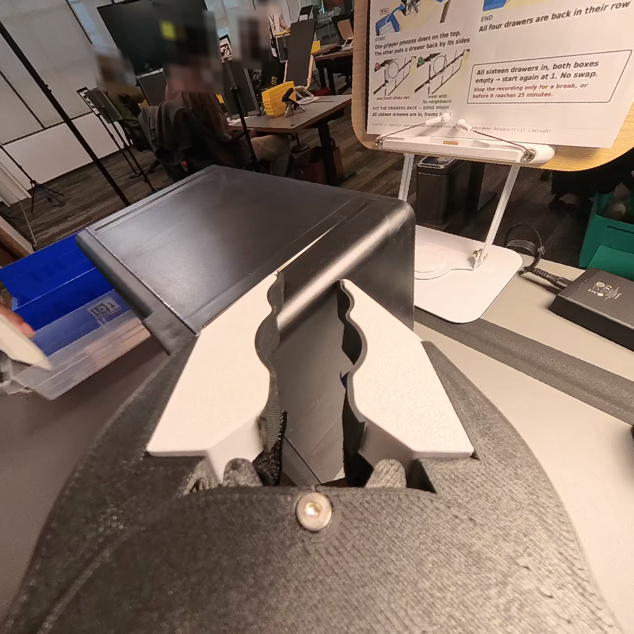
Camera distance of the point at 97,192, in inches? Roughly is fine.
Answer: roughly 174 inches
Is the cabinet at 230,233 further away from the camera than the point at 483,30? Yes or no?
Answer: no
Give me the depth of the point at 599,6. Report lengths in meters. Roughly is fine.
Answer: roughly 0.22 meters
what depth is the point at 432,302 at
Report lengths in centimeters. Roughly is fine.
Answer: roughly 40 centimeters
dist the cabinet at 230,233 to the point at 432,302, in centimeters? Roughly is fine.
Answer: roughly 29 centimeters
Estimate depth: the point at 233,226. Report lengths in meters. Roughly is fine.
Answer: roughly 0.21 meters
